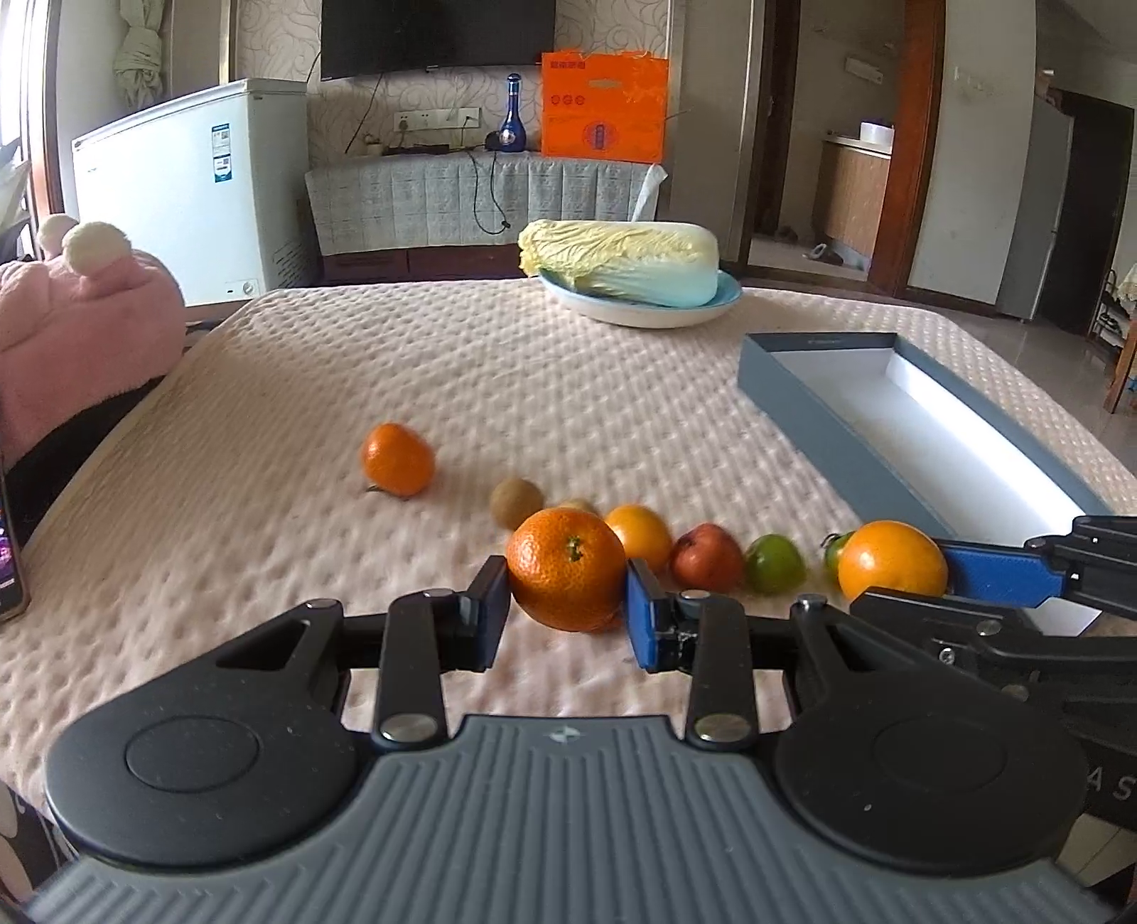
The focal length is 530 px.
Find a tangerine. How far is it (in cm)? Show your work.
Position in the image: (566, 559)
Opposite edges: (563, 630), (567, 507)
Span in the image = √((567 - 563)² + (630 - 507)²) = 123 px
Actual span ≈ 3.6 cm
Distance = focal length × actual span / span in the image = 530 × 3.6 / 123 = 15.5 cm
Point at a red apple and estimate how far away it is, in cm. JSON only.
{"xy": [704, 556], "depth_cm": 21.5}
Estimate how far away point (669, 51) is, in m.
1.649
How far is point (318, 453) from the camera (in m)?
0.298
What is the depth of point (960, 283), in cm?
229.5
